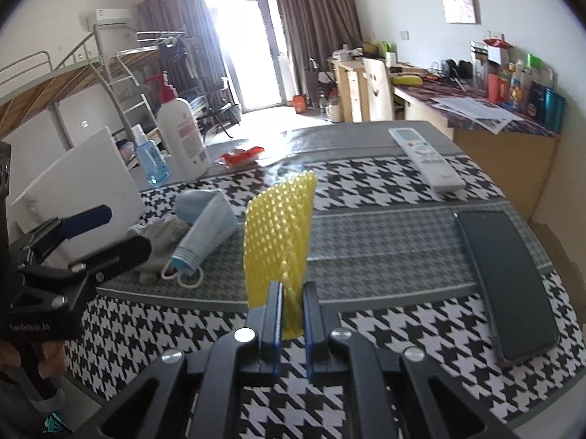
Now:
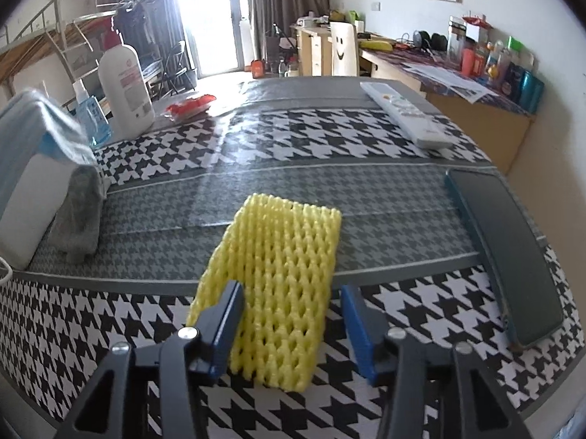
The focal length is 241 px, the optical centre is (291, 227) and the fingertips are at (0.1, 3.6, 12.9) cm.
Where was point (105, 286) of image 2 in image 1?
[175, 303]
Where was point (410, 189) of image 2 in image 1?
[423, 231]
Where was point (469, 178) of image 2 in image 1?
[476, 217]
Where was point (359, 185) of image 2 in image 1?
[380, 231]
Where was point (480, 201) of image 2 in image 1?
[482, 238]
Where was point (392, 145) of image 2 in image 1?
[413, 191]
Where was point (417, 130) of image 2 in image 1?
[434, 176]
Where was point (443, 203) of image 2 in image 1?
[451, 241]
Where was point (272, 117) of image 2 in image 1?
[313, 169]
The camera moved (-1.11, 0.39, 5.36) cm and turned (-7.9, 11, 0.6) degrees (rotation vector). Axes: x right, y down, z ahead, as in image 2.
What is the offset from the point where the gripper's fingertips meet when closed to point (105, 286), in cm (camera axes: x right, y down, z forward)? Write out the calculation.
In image 1: (175, 303)
Lens distortion: too large to triangulate
Depth ≈ 13.4 cm
Right of the camera ≈ -13.8 cm
Down from the camera ≈ 4.4 cm
From the fingertips = (right, down, depth) − fingertips = (-13.8, 4.4, 13.4) − (0.1, 3.6, 12.9) = (-13.9, 0.8, 0.5) cm
Between the fingers? no
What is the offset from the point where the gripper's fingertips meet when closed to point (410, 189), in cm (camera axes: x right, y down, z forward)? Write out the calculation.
In image 1: (423, 231)
Lens distortion: too large to triangulate
Depth ≈ 18.2 cm
Right of the camera ≈ 9.9 cm
Down from the camera ≈ -3.2 cm
From the fingertips = (right, down, depth) − fingertips = (9.9, -3.2, 18.2) − (0.1, 3.6, 12.9) = (9.8, -6.8, 5.3) cm
Between the fingers? no
